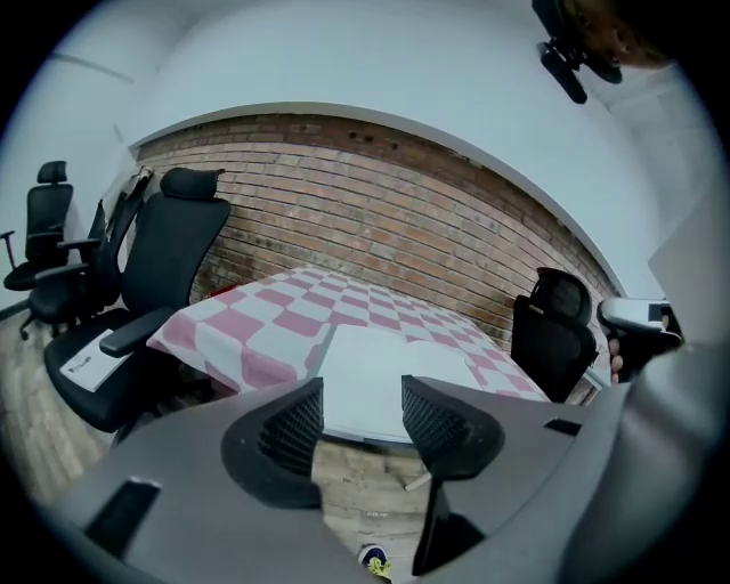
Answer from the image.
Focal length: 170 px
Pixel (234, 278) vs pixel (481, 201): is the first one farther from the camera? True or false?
true

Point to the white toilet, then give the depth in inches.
not in view

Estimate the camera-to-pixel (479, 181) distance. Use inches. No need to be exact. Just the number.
24

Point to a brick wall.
(375, 227)

